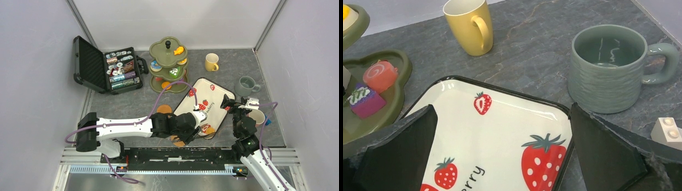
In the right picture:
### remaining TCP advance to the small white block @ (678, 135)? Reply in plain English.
About 34 millimetres, forward only.

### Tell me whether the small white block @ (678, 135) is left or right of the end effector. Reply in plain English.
Going by the photo, right.

